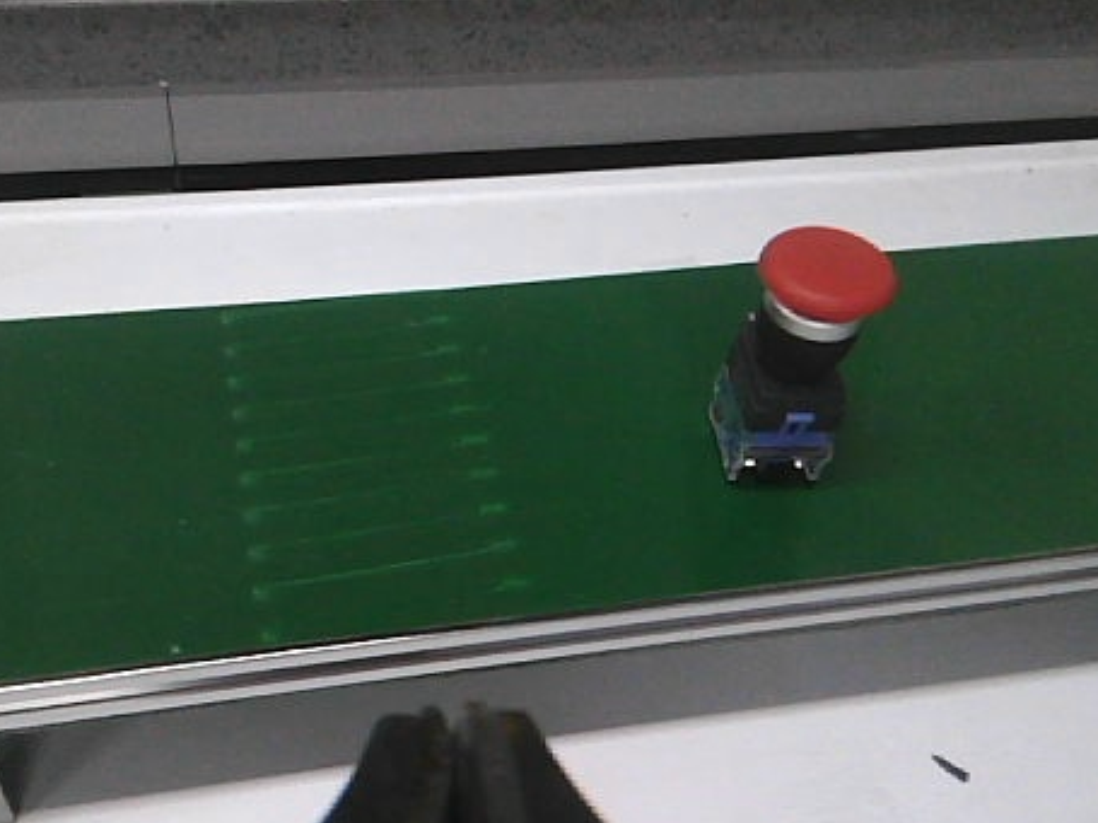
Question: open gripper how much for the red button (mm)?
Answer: 36 mm

